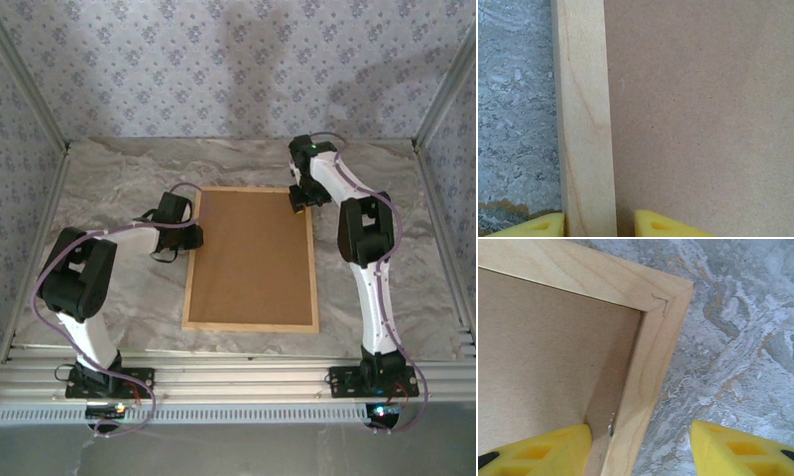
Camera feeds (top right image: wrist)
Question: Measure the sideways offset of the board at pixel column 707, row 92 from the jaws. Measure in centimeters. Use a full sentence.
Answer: With respect to the gripper tips, the lateral displacement of the board at pixel column 707, row 92 is 4.3 centimeters to the right.

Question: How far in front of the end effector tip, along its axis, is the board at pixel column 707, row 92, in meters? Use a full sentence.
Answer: Along where the gripper points, the separation between its tips and the board at pixel column 707, row 92 is 0.038 meters.

